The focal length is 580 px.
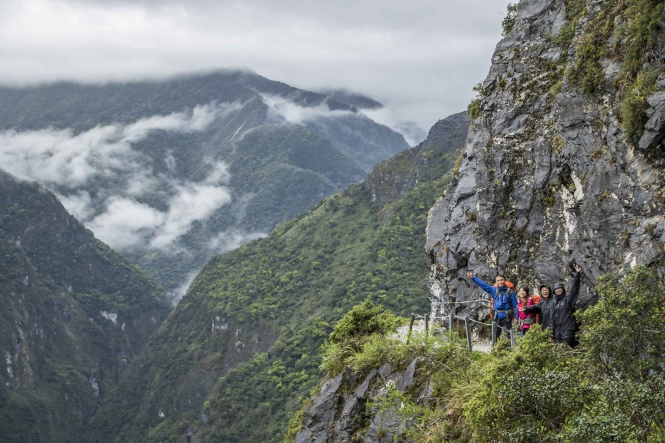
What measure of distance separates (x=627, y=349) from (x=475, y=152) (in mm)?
11909

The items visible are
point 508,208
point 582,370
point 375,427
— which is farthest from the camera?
point 508,208

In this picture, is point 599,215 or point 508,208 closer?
point 599,215

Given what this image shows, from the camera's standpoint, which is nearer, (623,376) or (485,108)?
(623,376)

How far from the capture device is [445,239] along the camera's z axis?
19.0 m

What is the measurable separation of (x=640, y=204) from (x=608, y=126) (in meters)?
2.34

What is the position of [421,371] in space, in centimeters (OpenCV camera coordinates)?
(206, 348, 1341)

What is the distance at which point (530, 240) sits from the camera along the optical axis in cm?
1528

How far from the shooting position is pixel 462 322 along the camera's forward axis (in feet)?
57.9

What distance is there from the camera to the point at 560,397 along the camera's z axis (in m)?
7.68

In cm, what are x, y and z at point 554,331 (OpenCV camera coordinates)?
(438, 218, 1141)

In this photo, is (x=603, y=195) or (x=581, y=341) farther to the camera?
(x=603, y=195)

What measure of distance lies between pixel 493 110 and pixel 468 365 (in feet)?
30.8

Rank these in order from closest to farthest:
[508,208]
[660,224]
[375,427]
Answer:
[660,224], [375,427], [508,208]

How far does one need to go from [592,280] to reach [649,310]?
464cm

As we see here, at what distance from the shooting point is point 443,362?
13.2m

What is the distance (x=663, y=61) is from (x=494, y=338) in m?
6.87

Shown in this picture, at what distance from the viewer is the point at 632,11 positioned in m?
13.6

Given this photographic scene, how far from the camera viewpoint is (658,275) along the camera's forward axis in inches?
409

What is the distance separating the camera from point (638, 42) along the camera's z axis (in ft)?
42.2

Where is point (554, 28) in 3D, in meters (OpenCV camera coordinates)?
(6.98, -6.08, 18.16)

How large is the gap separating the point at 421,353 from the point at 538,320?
10.0 feet

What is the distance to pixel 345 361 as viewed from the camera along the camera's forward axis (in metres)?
16.9
